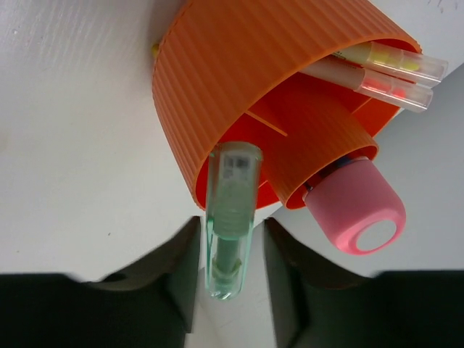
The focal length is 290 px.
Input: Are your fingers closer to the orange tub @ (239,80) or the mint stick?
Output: the mint stick
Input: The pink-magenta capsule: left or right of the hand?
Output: right
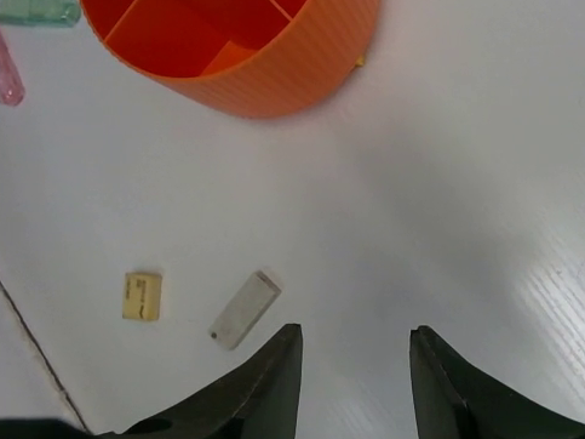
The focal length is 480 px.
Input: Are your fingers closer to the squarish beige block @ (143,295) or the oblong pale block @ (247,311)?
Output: the oblong pale block
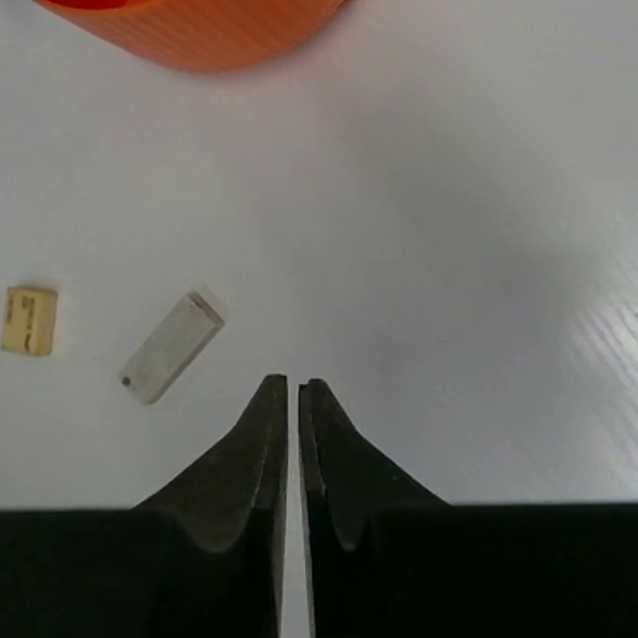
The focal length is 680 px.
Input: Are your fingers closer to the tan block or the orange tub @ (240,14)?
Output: the orange tub
